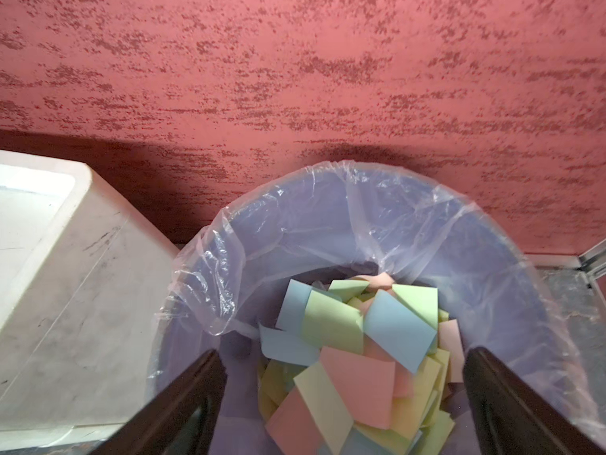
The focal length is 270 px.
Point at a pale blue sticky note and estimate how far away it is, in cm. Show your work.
Position in the image: (392, 327)
Edge pixels: (383, 348), (412, 312)
Span in pixels = sqrt((412 - 383)^2 + (348 - 312)^2) = 46 px
Actual span ≈ 4.8 cm
Depth = focal length * actual span / span in pixels = 270 * 4.8 / 46 = 28.2 cm
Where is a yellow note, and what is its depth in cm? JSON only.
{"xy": [408, 407], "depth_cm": 24.0}
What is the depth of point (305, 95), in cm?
26.5
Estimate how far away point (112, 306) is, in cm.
26.8
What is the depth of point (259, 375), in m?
0.273
